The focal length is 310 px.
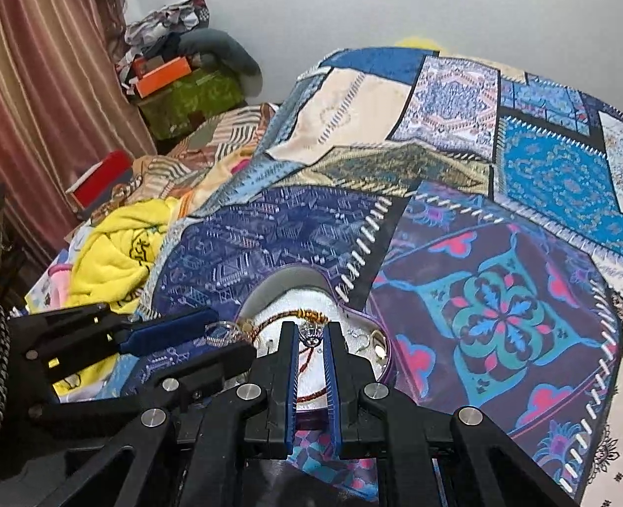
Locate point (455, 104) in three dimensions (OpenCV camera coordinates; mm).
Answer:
(265, -271, 467)

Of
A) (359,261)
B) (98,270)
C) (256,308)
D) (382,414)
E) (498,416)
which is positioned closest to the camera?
(382,414)

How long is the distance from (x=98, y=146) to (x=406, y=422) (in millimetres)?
1932

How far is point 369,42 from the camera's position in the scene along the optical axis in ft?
3.687

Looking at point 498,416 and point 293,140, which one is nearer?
point 498,416

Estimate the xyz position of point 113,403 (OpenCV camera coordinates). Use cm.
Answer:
(-7.4, 5.6, 8.7)

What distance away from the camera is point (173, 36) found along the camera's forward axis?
1.133 m

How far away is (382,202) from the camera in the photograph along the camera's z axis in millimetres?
248

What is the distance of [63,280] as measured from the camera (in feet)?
1.699

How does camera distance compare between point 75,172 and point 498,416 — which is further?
point 75,172

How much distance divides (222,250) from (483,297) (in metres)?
0.219

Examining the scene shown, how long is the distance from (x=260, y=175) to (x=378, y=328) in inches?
10.96

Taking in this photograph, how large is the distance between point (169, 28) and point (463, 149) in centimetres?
159.2

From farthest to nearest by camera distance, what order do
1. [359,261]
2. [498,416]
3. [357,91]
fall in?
[357,91], [359,261], [498,416]

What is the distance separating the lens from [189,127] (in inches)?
54.86

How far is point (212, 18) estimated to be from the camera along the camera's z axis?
129.4 centimetres

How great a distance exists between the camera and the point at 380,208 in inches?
9.58

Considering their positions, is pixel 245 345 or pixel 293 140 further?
pixel 293 140

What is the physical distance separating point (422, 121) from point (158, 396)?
53.0 cm

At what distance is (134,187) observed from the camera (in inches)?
32.63

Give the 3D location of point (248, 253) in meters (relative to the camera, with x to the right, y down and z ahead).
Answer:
(-0.052, 0.000, 0.248)

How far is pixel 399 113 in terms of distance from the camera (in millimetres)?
488

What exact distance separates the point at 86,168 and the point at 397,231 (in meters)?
1.838
